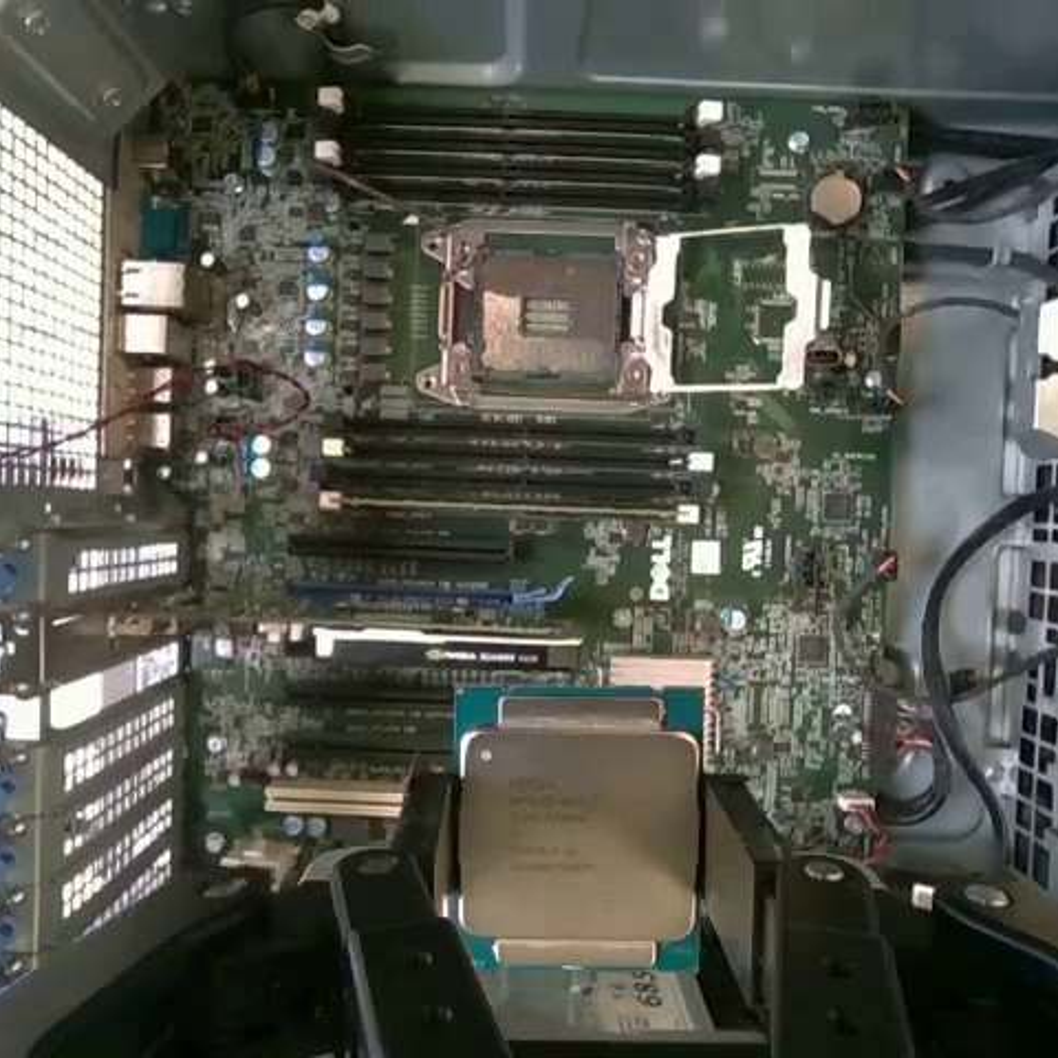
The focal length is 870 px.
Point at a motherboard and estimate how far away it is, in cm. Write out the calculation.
Location: (545, 402)
Endpoints: (172, 470), (889, 482)
Apparent size = √((889 − 172)² + (482 − 470)²) = 717 px
Real size ≈ 29.3 cm
Distance from the camera = focal length × real size ÷ apparent size = 870 × 29.3 ÷ 717 = 35.6 cm
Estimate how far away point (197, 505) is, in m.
0.36
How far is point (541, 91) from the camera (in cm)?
35.0
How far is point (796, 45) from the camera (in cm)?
31.6
